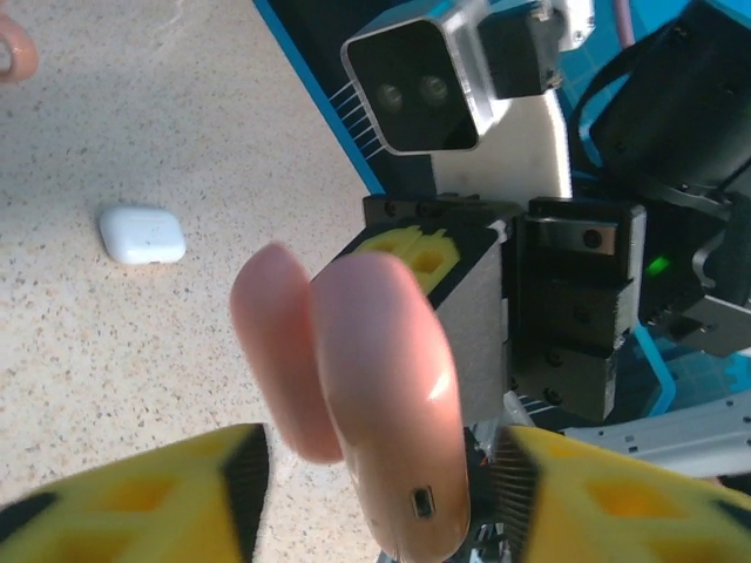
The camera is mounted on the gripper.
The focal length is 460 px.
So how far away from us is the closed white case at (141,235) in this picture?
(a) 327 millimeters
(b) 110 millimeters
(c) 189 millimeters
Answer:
a
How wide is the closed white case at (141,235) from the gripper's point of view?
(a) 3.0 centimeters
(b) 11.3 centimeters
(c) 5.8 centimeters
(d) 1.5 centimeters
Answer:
c
